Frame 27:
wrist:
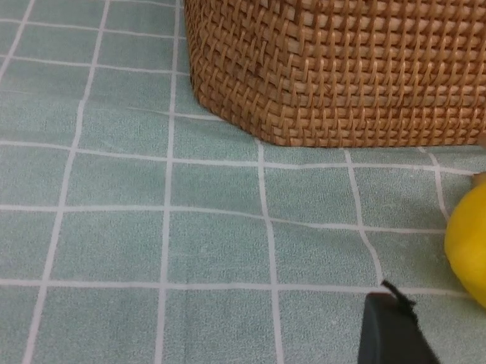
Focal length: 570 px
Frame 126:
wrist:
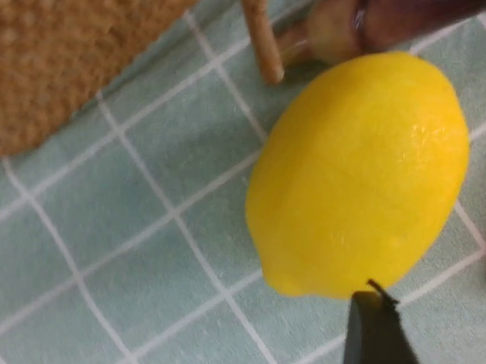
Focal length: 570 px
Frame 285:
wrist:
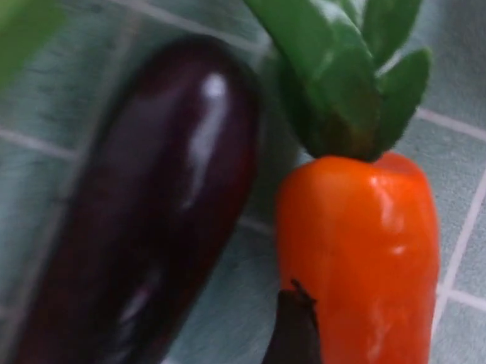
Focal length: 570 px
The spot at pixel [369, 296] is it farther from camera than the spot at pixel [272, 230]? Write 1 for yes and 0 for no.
0
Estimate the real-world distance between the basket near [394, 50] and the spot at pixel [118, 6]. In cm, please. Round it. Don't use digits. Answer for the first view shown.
twenty centimetres
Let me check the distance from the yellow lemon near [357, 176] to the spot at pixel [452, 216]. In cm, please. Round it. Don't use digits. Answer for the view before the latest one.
seven centimetres
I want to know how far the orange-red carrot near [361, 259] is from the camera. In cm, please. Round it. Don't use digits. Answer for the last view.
twelve centimetres
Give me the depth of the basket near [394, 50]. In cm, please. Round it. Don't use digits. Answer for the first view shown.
twenty-eight centimetres
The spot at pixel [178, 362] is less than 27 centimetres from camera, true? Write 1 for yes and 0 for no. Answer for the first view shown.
1
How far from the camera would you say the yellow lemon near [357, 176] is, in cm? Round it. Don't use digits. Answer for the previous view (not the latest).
sixteen centimetres
